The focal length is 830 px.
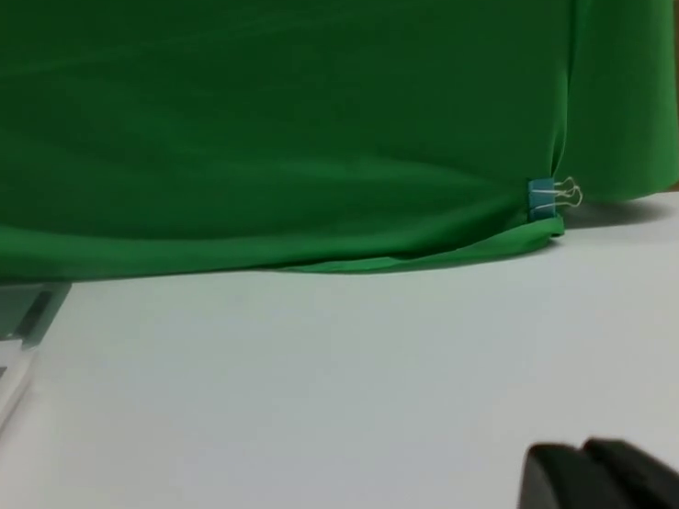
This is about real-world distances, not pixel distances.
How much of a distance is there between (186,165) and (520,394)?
242 millimetres

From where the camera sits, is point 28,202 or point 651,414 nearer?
point 651,414

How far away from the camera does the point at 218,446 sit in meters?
0.36

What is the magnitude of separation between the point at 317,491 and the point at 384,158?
9.55 inches

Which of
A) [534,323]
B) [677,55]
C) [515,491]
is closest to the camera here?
[515,491]

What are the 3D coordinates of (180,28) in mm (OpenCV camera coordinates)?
(-88, -126, 464)

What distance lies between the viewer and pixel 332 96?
49.0cm

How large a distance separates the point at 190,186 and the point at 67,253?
0.09 metres

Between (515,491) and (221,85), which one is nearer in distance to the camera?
(515,491)

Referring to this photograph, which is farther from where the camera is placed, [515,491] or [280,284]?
[280,284]

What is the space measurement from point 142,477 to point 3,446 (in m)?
0.07

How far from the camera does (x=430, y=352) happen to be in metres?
0.42

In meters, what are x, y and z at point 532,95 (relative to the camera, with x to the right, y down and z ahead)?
(0.111, -0.092, 0.500)

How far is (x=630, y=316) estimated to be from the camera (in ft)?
1.46

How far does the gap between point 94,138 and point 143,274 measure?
0.09 meters

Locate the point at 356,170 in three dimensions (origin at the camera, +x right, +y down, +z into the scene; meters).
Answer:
(0.010, -0.051, 0.511)

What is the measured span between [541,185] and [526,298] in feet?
0.28

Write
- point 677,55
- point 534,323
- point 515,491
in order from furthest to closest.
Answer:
1. point 677,55
2. point 534,323
3. point 515,491

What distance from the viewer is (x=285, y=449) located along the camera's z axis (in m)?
0.35

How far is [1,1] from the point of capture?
0.45 metres

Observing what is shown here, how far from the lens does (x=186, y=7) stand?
18.05 inches

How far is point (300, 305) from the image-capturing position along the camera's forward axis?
0.48 metres

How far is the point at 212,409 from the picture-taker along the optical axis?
15.10 inches
